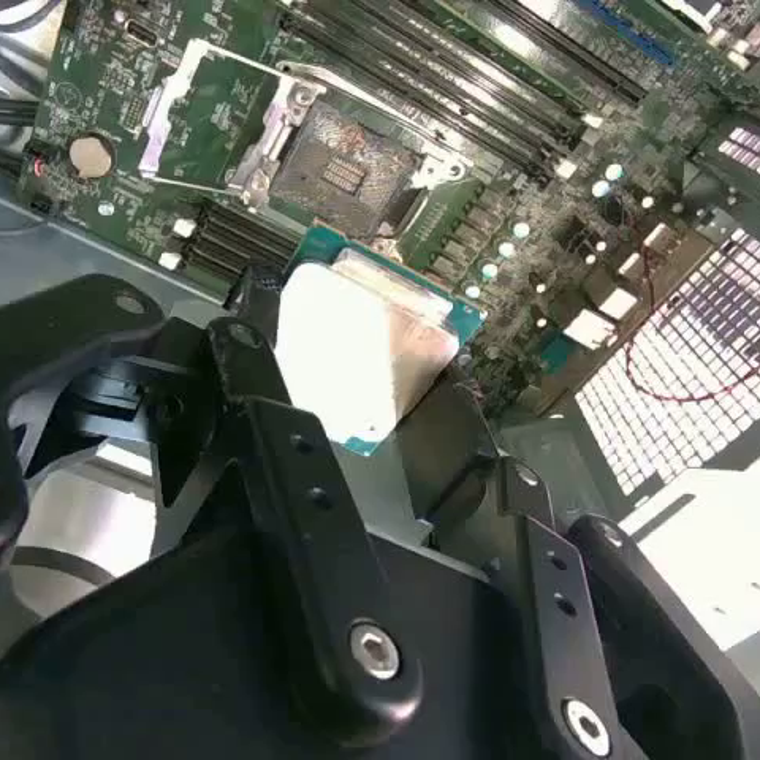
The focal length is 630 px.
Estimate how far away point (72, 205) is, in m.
0.323
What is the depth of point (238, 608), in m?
0.068
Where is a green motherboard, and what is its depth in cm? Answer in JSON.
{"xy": [501, 146], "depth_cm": 30.0}
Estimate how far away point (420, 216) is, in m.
0.322
